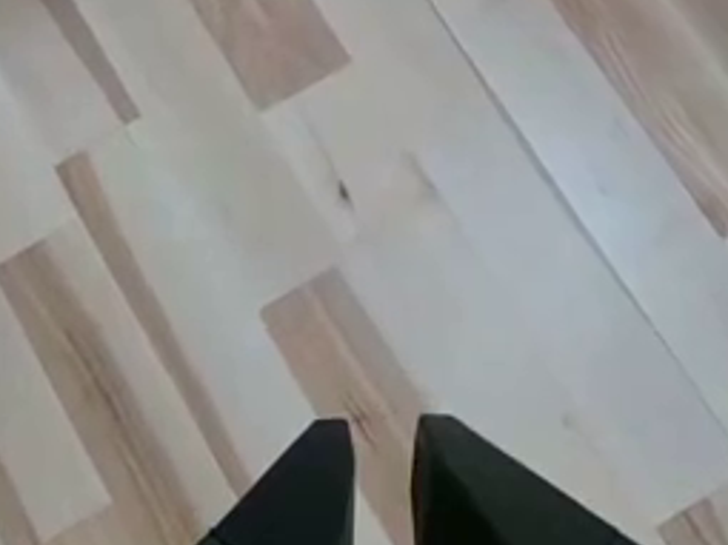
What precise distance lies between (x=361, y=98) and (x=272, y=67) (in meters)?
0.041

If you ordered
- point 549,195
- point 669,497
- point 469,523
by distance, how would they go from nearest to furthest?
point 469,523 → point 669,497 → point 549,195

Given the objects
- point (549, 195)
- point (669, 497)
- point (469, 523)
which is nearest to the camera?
point (469, 523)

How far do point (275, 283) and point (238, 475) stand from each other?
0.078 m

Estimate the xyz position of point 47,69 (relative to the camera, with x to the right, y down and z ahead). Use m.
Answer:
(-0.139, -0.089, 0.400)

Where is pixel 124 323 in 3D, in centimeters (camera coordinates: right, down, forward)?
(-9.8, 2.1, 37.4)

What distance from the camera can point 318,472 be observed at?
0.087 metres

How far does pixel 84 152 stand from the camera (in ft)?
1.284

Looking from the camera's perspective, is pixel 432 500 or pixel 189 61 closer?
pixel 432 500

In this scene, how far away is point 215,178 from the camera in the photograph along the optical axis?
0.389 m

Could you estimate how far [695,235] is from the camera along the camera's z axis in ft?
1.262

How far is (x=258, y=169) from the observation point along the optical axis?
39.0 cm

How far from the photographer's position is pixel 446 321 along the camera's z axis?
1.233 ft

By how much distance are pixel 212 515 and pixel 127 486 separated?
0.036 meters

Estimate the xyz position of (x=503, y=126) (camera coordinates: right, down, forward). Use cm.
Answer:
(5.7, -6.0, 39.5)

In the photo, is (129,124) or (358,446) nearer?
(358,446)

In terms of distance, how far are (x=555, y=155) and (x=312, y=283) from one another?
0.372 feet

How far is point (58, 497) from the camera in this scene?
1.176 ft

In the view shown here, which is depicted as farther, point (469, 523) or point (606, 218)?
point (606, 218)

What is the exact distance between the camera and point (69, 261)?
0.380m

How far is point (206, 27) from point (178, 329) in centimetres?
13.4

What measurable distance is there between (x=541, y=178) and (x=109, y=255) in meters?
0.181

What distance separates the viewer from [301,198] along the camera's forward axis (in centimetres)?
38.7
